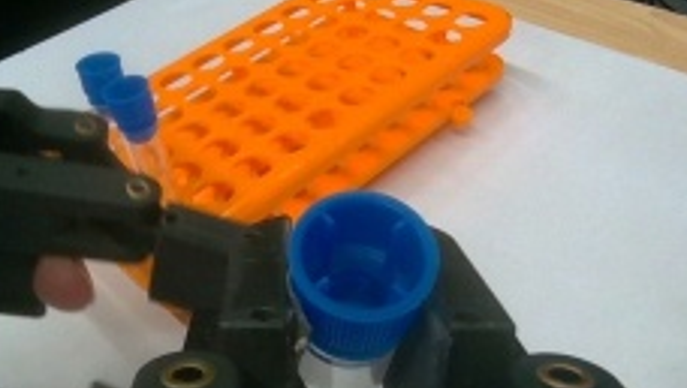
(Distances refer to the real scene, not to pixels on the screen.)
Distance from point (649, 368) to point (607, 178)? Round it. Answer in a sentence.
Taking depth into account, point (607, 178) and point (649, 368) are 11cm apart.
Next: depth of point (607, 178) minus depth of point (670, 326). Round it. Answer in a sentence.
The depth of point (607, 178) minus the depth of point (670, 326) comes out to 7cm.
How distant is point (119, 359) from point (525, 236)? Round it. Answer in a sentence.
Point (525, 236) and point (119, 359) sit about 19cm from each other.
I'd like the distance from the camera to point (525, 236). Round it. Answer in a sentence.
From the viewpoint of this photo, point (525, 236) is 31cm away.
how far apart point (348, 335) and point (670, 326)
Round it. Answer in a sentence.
The distance of point (348, 335) from point (670, 326) is about 23cm.
